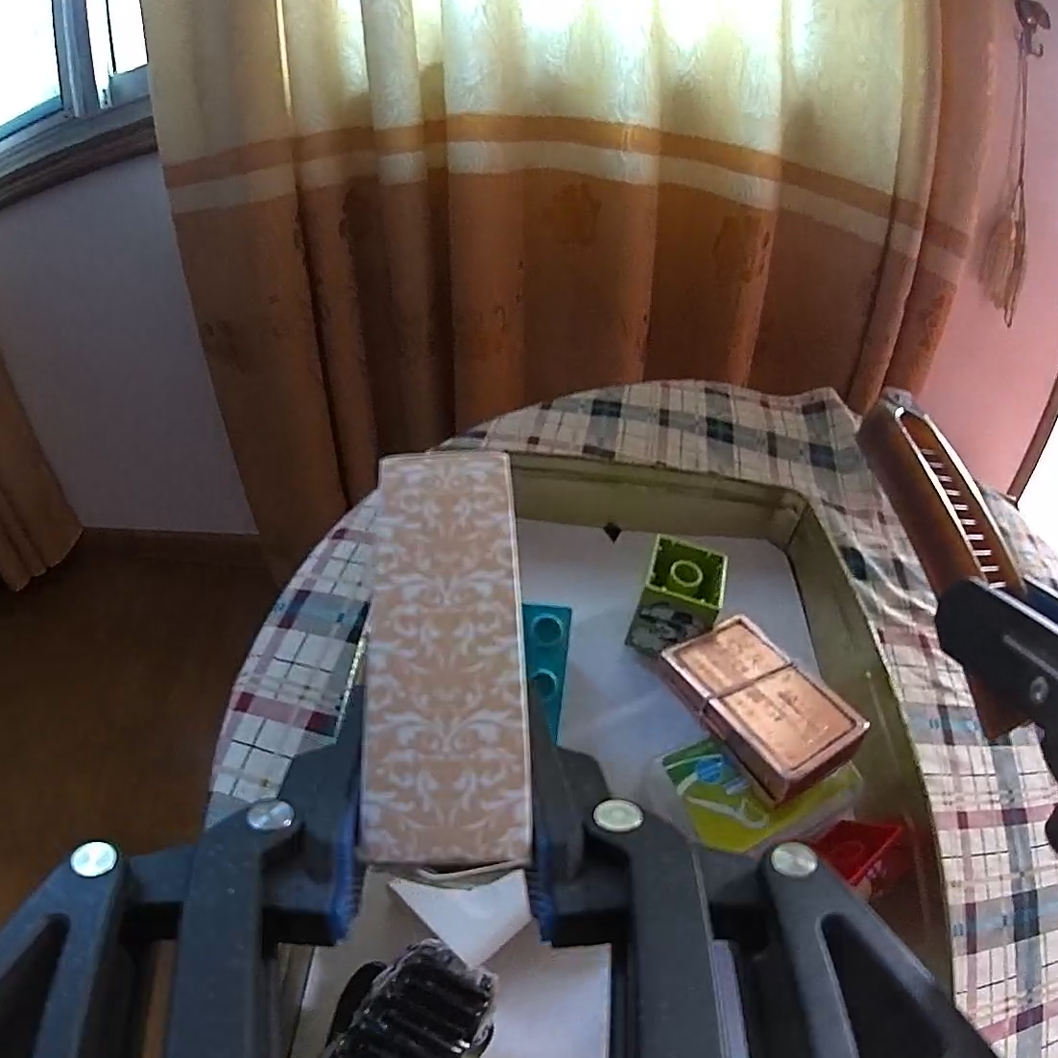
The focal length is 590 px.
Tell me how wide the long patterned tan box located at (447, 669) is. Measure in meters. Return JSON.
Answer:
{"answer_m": 0.025}
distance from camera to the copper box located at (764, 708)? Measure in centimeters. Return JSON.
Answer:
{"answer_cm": 16.5}
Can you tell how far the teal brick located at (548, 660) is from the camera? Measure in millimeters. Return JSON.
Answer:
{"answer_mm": 164}
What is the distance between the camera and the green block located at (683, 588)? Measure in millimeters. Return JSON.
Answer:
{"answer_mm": 209}
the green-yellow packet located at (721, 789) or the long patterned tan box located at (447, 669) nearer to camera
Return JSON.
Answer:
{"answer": "long patterned tan box"}
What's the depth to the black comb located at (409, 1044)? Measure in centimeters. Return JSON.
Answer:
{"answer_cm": 10.0}
